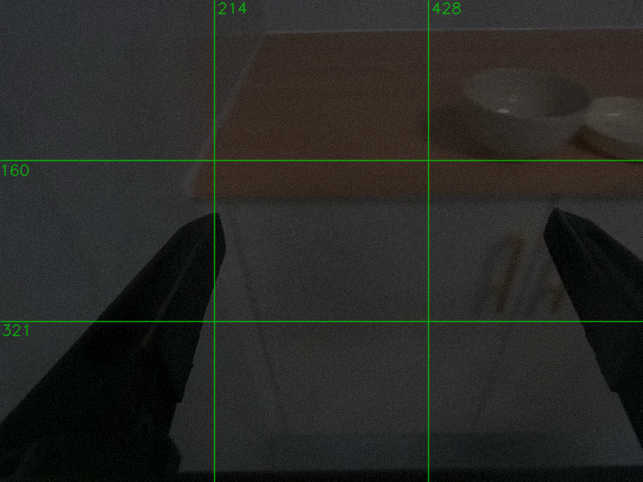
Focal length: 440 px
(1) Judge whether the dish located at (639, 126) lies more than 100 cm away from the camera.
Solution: nope
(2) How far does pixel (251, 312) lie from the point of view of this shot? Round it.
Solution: approx. 58 cm
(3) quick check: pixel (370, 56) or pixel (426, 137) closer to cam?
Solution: pixel (426, 137)
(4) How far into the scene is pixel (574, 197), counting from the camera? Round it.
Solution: approx. 42 cm
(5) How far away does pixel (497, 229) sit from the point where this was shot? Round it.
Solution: approx. 46 cm
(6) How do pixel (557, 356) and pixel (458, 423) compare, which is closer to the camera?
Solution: pixel (557, 356)
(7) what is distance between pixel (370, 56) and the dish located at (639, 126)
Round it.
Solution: approx. 39 cm
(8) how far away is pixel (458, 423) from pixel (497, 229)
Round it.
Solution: approx. 45 cm
